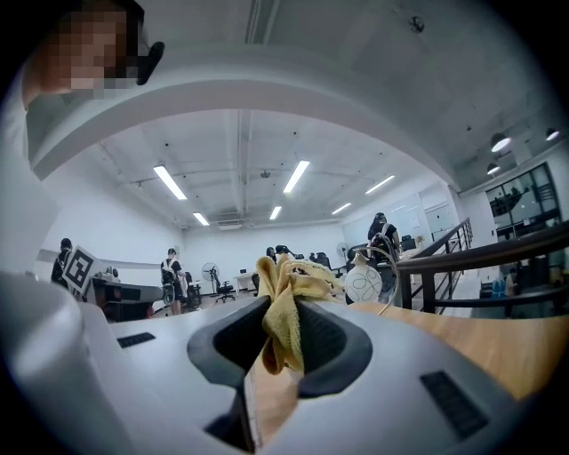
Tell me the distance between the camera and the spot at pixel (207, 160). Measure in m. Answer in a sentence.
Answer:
The scene depth at the spot at pixel (207, 160) is 2.49 m.
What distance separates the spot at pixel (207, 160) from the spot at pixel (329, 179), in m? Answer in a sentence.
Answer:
Measured in 3D, the distance from the spot at pixel (207, 160) to the spot at pixel (329, 179) is 3.86 m.
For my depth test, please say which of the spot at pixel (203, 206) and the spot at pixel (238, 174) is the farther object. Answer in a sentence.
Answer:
Between the spot at pixel (203, 206) and the spot at pixel (238, 174), the one lying at greater depth is the spot at pixel (203, 206).
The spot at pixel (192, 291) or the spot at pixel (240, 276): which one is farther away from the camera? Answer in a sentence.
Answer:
Ranking the spot at pixel (192, 291) and the spot at pixel (240, 276) by depth, the farther comes out as the spot at pixel (240, 276).
